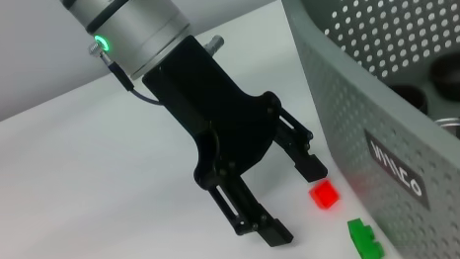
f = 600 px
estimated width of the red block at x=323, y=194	0.7 inches
